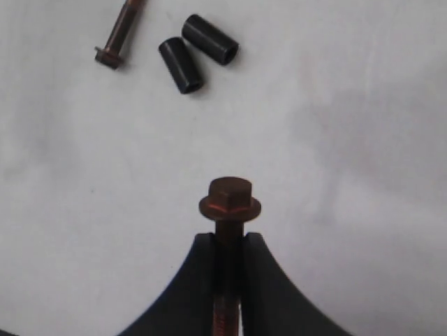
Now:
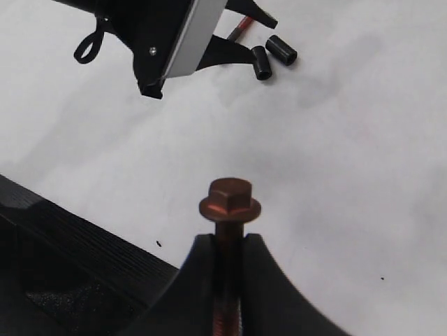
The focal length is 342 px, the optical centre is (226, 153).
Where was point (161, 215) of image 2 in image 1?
[86, 315]
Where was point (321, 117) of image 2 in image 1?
[291, 146]
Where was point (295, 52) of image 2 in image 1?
[236, 44]
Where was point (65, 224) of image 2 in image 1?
out of view
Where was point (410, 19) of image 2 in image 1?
out of view
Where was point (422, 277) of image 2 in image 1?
out of view
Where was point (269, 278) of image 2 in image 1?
on the gripper
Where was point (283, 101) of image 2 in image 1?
[228, 124]
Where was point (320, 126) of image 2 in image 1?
[291, 162]
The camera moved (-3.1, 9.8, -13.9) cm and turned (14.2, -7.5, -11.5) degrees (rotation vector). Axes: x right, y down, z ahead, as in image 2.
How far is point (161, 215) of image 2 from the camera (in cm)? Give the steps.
In image 1: (86, 315)
Lens distortion: small
Without the rotation = (86, 315) rotated by (-14.2, 7.5, 11.5) degrees = (78, 389)
Disparity in y = 389 - 215 = 174 px
Pixels from centre = 389 - 153 = 236 px
Depth = (focal length * move down - pixels from centre * move ahead) / disparity = (342 * 9.8 - 236 * (-13.9)) / 174 = (3351.6 - (-3280.4)) / 174 = 6632 / 174 = 38.1 cm
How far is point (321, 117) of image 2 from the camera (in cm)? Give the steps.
In image 1: (291, 146)
Lens distortion: small
Without the rotation = (291, 146) rotated by (-14.2, 7.5, 11.5) degrees = (333, 252)
Disparity in y = 252 - 117 = 135 px
Pixels from centre = 252 - 153 = 99 px
Depth = (focal length * move down - pixels from centre * move ahead) / disparity = (342 * 9.8 - 99 * (-13.9)) / 135 = (3351.6 - (-1376.1)) / 135 = 4727.7 / 135 = 35.0 cm
